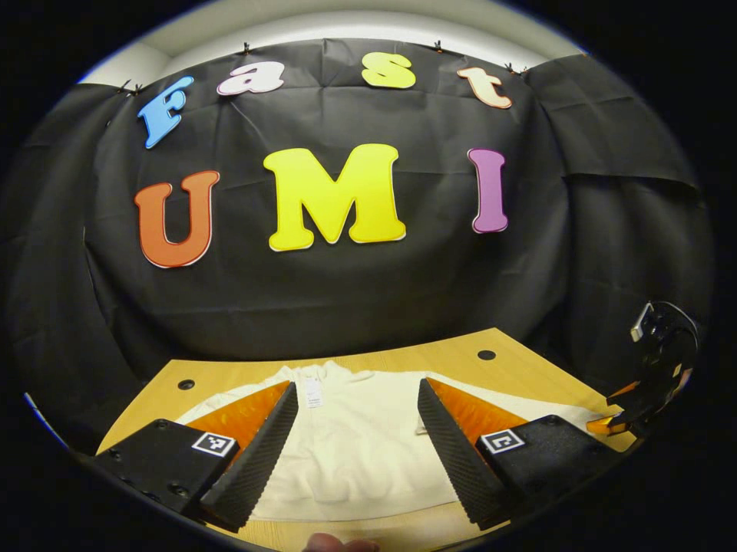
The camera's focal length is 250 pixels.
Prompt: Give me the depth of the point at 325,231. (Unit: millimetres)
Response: 561

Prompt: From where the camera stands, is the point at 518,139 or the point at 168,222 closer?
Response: point at 168,222

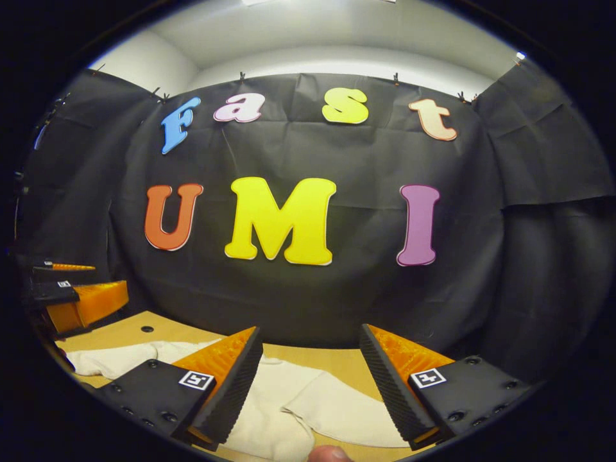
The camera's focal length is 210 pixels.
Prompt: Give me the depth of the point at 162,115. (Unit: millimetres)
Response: 786

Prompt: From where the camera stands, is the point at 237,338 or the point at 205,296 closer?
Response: point at 237,338

